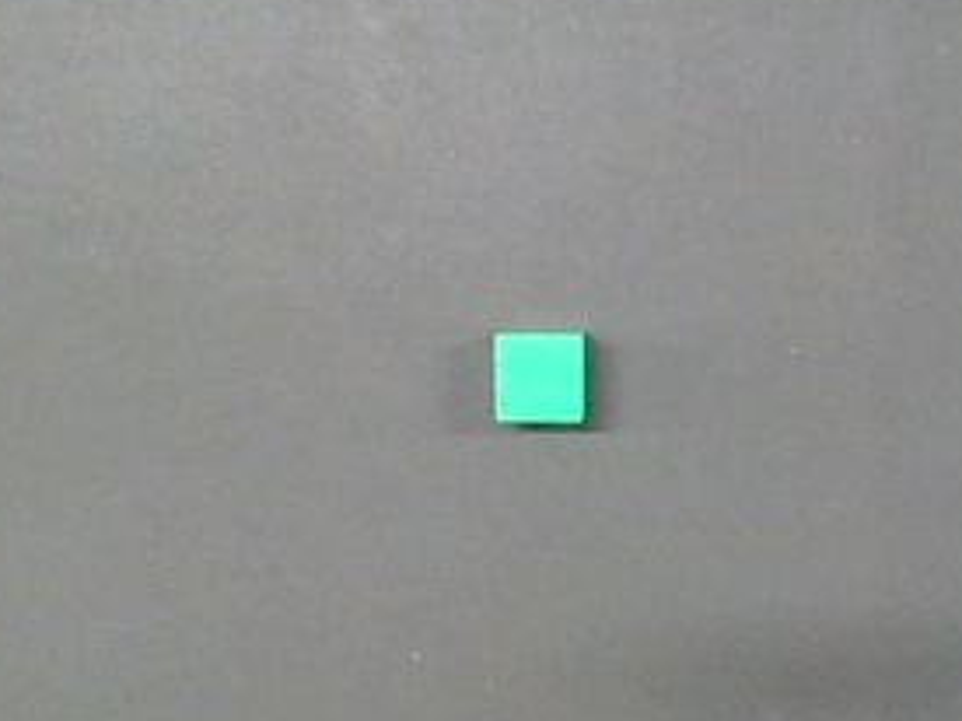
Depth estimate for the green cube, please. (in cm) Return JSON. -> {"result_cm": 55.2}
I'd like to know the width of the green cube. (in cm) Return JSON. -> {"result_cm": 3.7}
